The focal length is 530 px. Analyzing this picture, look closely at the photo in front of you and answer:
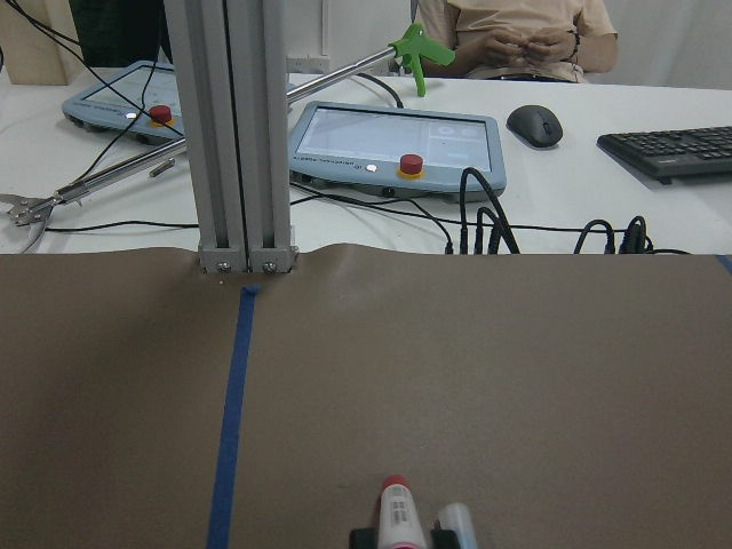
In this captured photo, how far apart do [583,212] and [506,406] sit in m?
0.459

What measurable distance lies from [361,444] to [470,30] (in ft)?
4.866

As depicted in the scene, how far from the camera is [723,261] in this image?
0.460 metres

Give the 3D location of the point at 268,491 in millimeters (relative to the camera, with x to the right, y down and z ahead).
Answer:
(-51, 111, 275)

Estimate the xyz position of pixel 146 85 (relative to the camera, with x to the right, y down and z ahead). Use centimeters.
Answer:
(-35.4, -31.0, 85.8)

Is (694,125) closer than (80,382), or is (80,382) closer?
(80,382)

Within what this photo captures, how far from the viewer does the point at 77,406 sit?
30.5 cm

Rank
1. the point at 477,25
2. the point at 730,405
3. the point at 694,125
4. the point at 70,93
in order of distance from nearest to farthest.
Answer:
the point at 730,405
the point at 70,93
the point at 694,125
the point at 477,25

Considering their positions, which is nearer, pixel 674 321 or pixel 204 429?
pixel 204 429

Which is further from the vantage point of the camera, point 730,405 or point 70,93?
point 70,93

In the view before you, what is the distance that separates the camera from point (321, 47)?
214.3cm

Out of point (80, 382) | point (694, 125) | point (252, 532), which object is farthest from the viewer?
point (694, 125)

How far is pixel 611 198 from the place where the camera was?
0.733 m

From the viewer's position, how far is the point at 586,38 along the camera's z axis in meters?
1.480

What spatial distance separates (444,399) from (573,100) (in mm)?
871

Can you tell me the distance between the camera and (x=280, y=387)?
0.325 m

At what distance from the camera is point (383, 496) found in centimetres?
26.2

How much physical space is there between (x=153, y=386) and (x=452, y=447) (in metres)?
0.180

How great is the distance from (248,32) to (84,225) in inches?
16.48

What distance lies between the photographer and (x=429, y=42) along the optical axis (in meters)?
0.932

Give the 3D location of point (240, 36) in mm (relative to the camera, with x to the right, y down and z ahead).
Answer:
(-69, -132, 290)

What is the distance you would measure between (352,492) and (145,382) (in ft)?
0.467

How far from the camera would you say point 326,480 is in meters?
0.281
